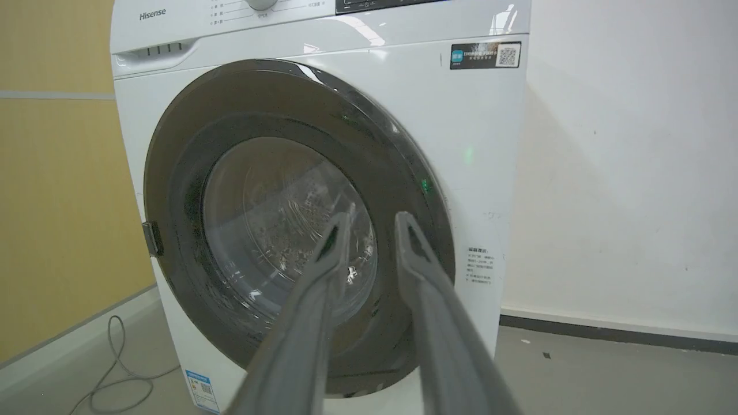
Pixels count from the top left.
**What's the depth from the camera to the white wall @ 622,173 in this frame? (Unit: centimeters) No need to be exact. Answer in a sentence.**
In this image, the depth of the white wall @ 622,173 is roughly 68 cm.

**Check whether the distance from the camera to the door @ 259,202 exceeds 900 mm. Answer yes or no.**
No.

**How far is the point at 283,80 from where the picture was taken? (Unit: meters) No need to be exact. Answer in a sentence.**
The z-distance from the camera to the point at 283,80 is 0.32 m.

